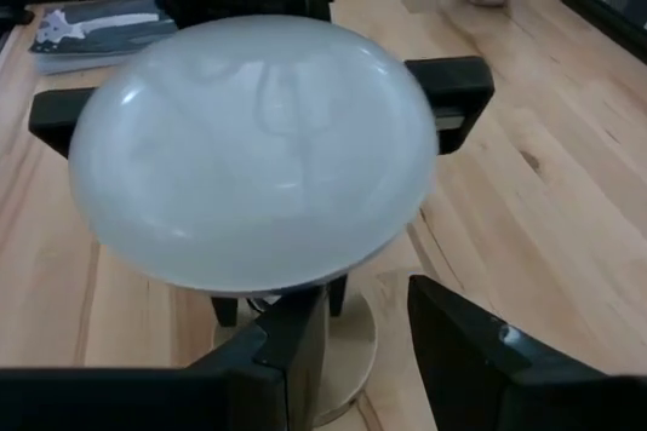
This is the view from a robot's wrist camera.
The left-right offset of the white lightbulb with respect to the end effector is 2.8 cm to the left.
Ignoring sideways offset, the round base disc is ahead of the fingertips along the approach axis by 9.1 cm.
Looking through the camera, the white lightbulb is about 8.9 cm away.
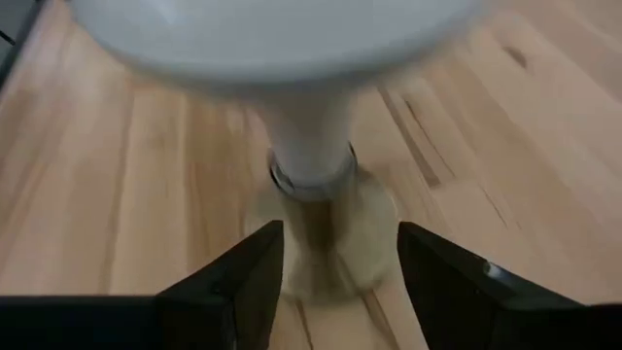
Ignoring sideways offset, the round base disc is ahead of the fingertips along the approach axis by 6.4 cm.
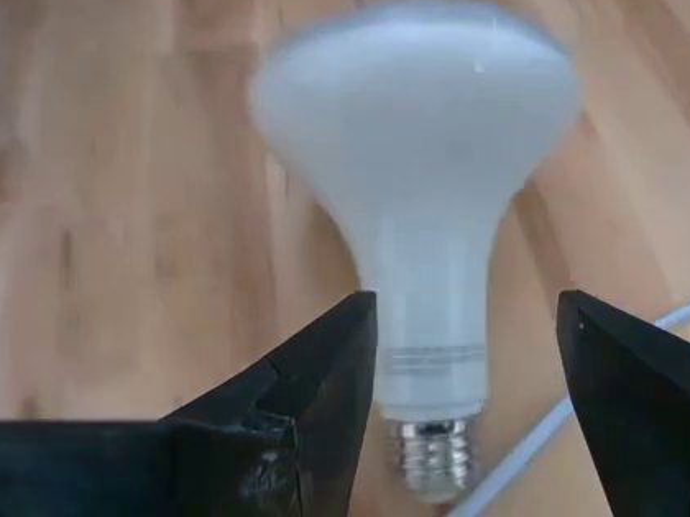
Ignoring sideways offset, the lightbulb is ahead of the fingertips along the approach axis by 4.1 cm.
